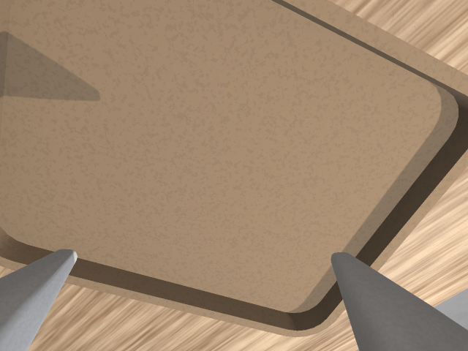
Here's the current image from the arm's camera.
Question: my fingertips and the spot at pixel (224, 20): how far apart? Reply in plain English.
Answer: From the end effector fingertips to the spot at pixel (224, 20) it is 113 mm.

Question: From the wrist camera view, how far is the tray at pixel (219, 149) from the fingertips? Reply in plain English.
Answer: From the fingertips, the distance to the tray comes to 92 mm.

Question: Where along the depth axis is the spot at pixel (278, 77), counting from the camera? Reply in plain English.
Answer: The range from the camera to the spot at pixel (278, 77) is 156 mm.

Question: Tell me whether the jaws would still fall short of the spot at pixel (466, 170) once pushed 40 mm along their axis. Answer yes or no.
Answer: yes

